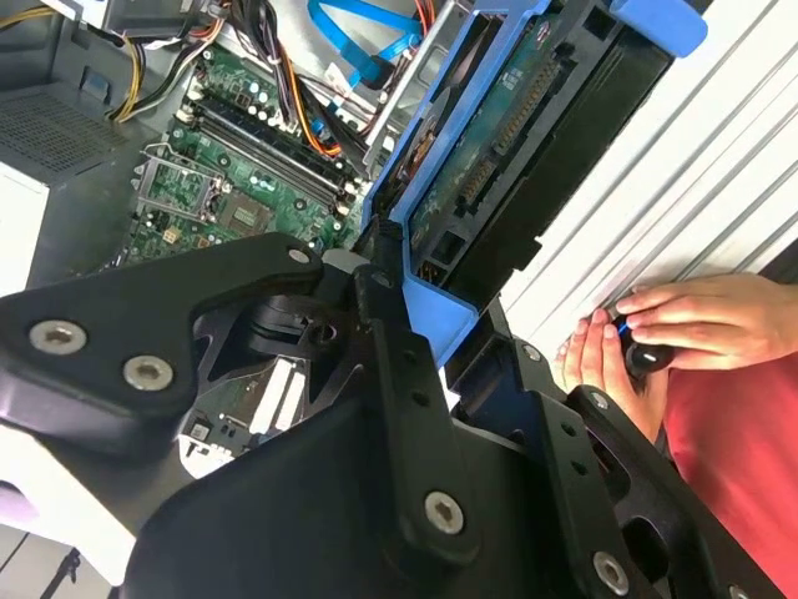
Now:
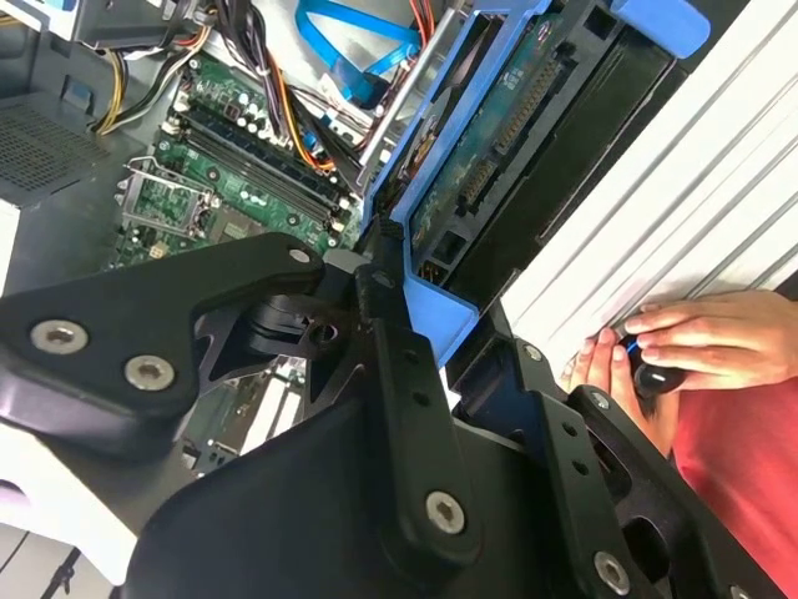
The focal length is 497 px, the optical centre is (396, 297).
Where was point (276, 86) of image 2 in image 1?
[286, 75]
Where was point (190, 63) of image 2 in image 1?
[203, 54]
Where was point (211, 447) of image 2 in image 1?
[222, 420]
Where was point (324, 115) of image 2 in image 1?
[331, 103]
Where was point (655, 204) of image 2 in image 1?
[644, 189]
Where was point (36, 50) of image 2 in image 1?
[57, 42]
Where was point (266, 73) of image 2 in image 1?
[277, 62]
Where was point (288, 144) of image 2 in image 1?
[296, 130]
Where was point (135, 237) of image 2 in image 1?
[149, 222]
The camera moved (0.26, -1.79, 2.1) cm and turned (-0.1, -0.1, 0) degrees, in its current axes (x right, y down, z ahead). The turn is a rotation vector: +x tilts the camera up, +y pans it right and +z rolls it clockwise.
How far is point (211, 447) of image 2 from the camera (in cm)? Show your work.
In image 1: (222, 420)
Lens distortion: small
With the camera's turn undone = (222, 420) rotated by (0.1, 0.1, 0) degrees = (223, 419)
Parallax in y = 419 - 447 = -28 px
Pixels from centre = 419 - 297 = 122 px
Depth = (focal length · move down - pixels from centre · move ahead) / parallax = (497 · (-1.79) - 122 · 2.1) / (-28) = (-889.63 - 256.2) / (-28) = -1145.83 / (-28) = 40.9 cm
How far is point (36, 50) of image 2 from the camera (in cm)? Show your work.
In image 1: (57, 42)
Lens distortion: small
With the camera's turn undone = (57, 42) rotated by (0.1, 0.1, 0) degrees = (58, 41)
Parallax in x = 58 - 36 = 22 px
Pixels from centre = 58 - 396 = -338 px
Depth = (focal length · move right - pixels from centre · move ahead) / parallax = (497 · 0.26 - (-338) · 2.1) / 22 = (129.22 - (-709.8)) / 22 = 839.02 / 22 = 38.1 cm
